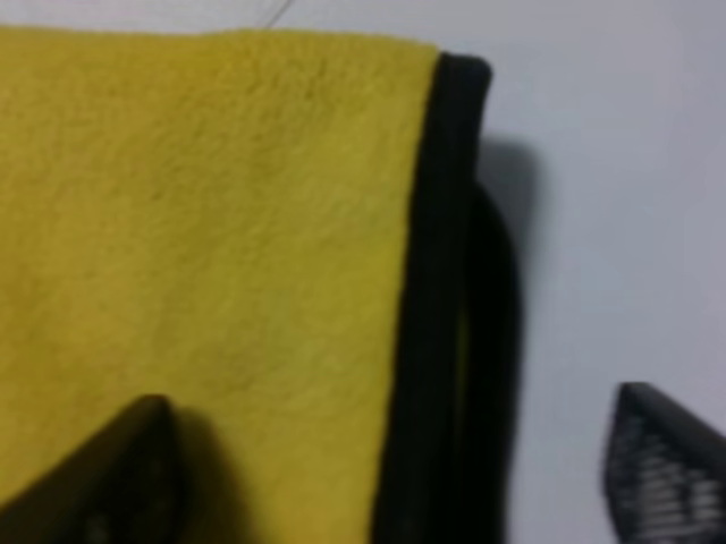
### The surface at (328, 467) to the towel near (204, 227), how far (meters)?
0.045 m

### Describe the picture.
A folded yellow cloth with a black border lies on a pale surface, with two blurry dark gripper fingertips at the bottom.

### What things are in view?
A yellow cloth with black edging, a pale surface, and two dark gripper fingertips

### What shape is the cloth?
Roughly rectangular, folded

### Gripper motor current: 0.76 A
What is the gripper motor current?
The gripper motor current is 0.76 A.

